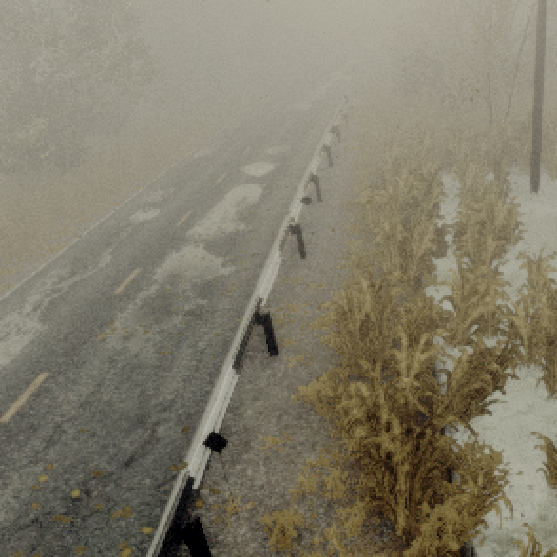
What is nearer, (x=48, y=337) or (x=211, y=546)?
(x=211, y=546)

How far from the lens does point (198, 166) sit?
28690 millimetres

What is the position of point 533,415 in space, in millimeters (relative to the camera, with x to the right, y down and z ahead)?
(4135, 2220, 9404)

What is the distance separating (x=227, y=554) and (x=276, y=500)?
0.96m

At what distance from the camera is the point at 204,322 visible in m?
13.2

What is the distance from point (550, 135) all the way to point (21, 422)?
17.9 m

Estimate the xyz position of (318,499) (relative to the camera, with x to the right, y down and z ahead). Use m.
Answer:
(0.56, 2.92, 8.00)

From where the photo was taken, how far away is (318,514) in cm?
776

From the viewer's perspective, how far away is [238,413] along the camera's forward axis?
33.2ft

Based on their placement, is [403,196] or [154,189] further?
[154,189]

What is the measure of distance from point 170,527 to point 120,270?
11.1 m

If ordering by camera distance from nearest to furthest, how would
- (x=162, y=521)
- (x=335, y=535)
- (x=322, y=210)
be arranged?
(x=335, y=535) → (x=162, y=521) → (x=322, y=210)

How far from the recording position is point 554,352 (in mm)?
8957

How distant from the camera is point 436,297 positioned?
44.3ft

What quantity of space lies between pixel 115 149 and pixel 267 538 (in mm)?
34396

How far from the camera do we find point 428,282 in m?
13.3

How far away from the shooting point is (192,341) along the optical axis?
1248cm

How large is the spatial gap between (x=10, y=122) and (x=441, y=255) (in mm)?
24525

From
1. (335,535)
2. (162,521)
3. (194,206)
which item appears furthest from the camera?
(194,206)

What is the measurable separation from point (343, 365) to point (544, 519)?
3.92 m

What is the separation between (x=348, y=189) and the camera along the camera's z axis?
70.8ft

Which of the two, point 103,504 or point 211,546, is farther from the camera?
point 103,504

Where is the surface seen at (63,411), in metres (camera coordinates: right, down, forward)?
(-3.60, 2.28, 10.87)
